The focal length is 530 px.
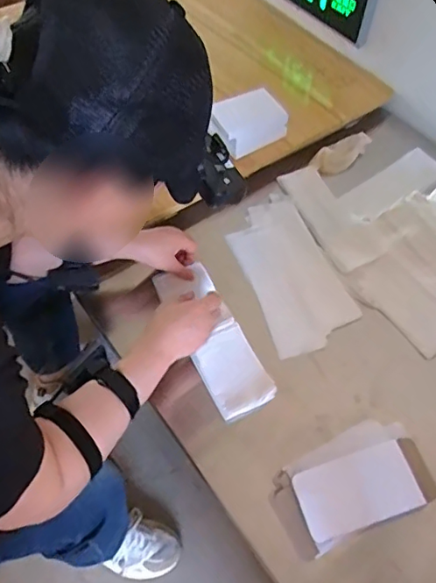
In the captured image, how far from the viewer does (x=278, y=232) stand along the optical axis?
0.966 meters

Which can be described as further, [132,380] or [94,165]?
[132,380]

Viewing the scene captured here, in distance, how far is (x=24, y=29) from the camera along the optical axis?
386 mm

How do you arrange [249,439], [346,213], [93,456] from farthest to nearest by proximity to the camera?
[346,213] → [249,439] → [93,456]

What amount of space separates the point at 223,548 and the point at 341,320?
20.93 inches

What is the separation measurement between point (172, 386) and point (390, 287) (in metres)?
0.396

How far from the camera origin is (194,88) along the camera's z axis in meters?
0.434

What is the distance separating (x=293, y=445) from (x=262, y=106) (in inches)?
23.81

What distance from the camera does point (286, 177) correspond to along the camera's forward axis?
1.047m

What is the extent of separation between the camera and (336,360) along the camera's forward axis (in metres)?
0.839

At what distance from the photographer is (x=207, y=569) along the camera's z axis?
1067 mm

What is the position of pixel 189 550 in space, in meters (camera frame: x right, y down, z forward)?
(-0.055, 0.506, 1.086)

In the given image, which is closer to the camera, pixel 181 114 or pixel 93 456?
pixel 181 114

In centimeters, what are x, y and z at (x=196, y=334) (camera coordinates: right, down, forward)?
(-3.0, 6.0, 76.3)

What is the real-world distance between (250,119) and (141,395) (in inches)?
21.64

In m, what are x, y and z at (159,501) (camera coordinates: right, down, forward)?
(-0.116, 0.419, 1.105)

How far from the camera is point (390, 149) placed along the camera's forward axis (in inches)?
44.54

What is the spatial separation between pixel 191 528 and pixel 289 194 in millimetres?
691

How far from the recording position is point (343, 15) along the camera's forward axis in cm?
114.5

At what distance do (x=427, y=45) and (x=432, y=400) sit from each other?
74.7 centimetres

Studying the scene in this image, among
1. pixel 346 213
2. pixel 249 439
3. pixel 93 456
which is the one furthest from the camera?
pixel 346 213

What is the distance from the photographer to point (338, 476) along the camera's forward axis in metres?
0.720
